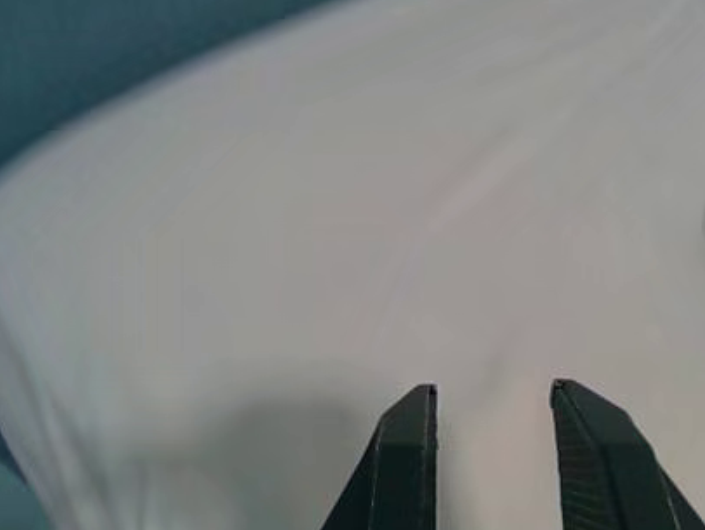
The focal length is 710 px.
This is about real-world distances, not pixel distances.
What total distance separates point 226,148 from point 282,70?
0.208ft

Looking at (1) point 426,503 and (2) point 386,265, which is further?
(2) point 386,265

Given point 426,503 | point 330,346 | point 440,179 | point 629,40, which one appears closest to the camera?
point 426,503

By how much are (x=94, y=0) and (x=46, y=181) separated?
0.09 m

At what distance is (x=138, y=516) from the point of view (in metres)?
0.21

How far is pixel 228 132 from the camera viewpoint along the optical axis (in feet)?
1.05

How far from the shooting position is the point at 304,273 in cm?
26.3

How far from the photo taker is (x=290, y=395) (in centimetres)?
22.6

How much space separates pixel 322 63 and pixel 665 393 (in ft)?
0.75

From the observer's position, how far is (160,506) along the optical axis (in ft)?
0.68

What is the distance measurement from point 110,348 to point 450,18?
10.31 inches

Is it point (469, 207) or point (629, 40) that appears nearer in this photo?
point (469, 207)

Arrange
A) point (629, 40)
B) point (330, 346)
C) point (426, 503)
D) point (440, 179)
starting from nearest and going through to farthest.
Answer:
point (426, 503) → point (330, 346) → point (440, 179) → point (629, 40)

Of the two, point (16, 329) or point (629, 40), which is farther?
point (629, 40)

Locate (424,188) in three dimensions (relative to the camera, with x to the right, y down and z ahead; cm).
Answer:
(3.1, -3.2, 29.7)

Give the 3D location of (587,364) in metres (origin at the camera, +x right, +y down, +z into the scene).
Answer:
(0.081, 0.034, 0.233)

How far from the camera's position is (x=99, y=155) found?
308 mm

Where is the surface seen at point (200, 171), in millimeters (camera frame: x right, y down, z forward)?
(-62, -38, 303)

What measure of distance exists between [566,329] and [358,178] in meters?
0.11

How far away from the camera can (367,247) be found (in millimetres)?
273

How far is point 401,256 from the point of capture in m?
0.27

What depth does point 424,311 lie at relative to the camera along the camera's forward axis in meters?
0.25

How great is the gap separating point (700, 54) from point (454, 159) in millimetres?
178
